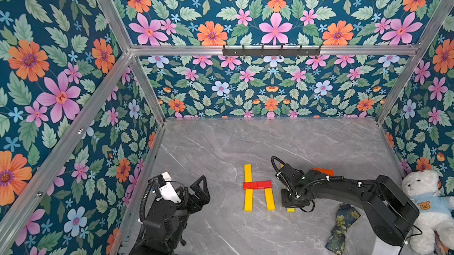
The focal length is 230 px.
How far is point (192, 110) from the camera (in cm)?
122.1
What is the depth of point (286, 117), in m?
1.259
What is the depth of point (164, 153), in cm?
109.5
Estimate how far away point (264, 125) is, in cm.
121.2
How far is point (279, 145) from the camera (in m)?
1.112
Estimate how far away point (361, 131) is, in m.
1.176
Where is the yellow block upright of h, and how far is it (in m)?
(247, 168), 1.021 m
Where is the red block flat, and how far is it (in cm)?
(247, 185), 98.2 cm
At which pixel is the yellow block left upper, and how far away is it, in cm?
(248, 201), 91.7 cm
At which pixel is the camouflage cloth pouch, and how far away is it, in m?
(336, 240), 0.811 m
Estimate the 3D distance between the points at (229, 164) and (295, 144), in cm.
33.3
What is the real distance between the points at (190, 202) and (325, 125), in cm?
84.4
